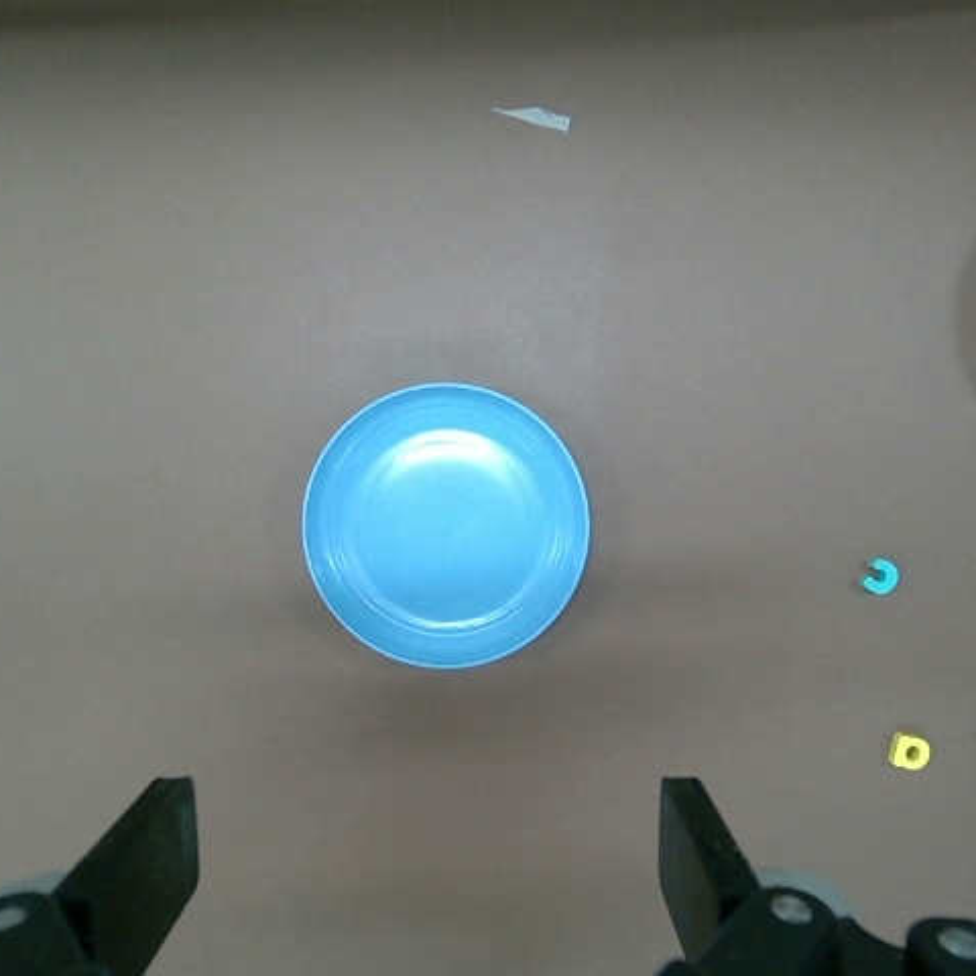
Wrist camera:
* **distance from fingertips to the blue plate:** 15.7 inches
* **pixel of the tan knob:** not found
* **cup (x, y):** no cup in view
